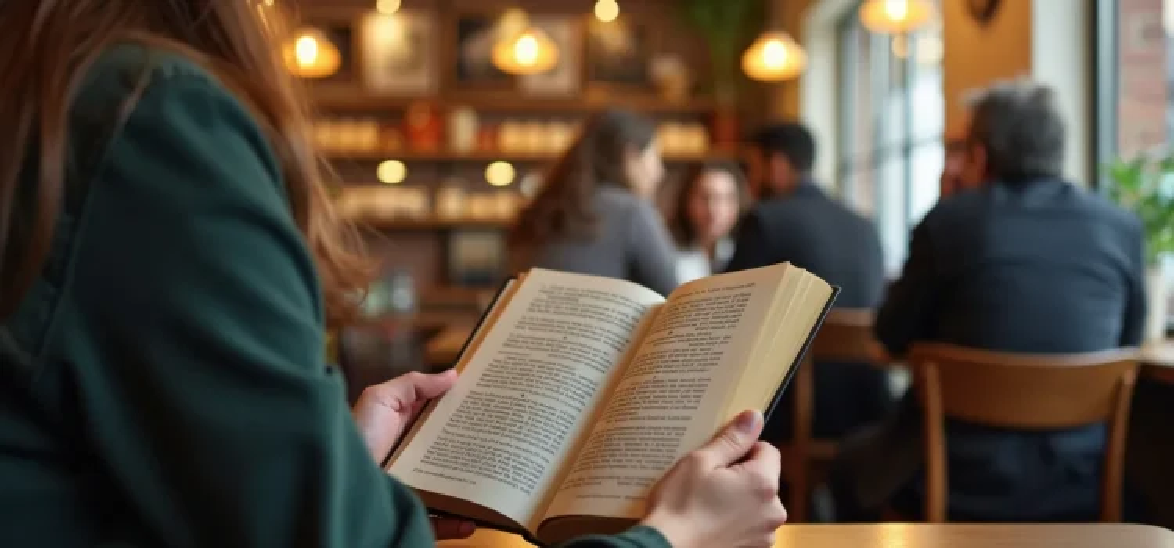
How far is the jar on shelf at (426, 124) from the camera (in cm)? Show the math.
Opposite edges: (423, 101), (423, 152)
True span ~ 33.6 cm
Apparent span = 152 - 101 = 51 px
Focal length ~ 1210 px
Distance = focal length * true span / apparent span = 1210 * 33.6 / 51 = 797.2 cm
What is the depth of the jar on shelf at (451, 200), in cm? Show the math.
Opposite edges: (451, 178), (451, 221)
True span ~ 28.8 cm
Apparent span = 221 - 178 = 43 px
Distance = focal length * true span / apparent span = 1210 * 28.8 / 43 = 810.4 cm
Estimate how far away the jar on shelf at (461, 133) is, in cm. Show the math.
Opposite edges: (463, 106), (463, 154)
True span ~ 31.3 cm
Apparent span = 154 - 106 = 48 px
Distance = focal length * true span / apparent span = 1210 * 31.3 / 48 = 789.0 cm
